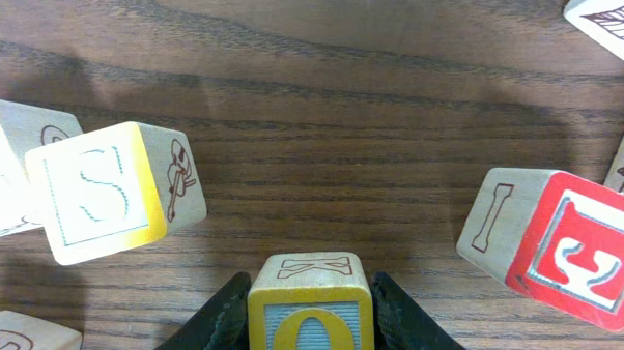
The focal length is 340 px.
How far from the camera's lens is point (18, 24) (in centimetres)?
11.0

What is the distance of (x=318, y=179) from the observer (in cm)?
10.9

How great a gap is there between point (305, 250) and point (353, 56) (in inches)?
2.54

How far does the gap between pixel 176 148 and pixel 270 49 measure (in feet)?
0.142

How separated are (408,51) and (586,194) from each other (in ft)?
0.203

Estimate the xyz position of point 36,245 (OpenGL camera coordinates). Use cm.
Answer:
(-9.4, -2.4, -11.3)

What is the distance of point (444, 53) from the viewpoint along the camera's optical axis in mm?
107

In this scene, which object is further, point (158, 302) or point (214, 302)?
point (158, 302)

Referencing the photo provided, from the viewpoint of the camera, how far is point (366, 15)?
0.107 meters

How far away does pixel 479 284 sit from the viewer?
4.29 inches

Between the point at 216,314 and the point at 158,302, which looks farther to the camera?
the point at 158,302

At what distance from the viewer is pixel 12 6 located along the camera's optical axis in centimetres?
11.0

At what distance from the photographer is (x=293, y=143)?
0.358 feet

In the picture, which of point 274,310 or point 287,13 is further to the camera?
point 287,13

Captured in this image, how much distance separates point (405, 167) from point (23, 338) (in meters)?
0.130

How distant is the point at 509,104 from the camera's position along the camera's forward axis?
10.7 cm

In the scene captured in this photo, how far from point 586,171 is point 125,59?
15.3 cm

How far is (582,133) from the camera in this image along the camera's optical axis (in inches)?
4.19

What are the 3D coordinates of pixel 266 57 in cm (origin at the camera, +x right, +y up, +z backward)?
(-1.5, 3.8, -10.8)

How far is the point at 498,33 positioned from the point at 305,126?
6.8 centimetres

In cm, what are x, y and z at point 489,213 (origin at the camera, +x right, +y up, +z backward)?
(5.1, -1.1, -9.6)
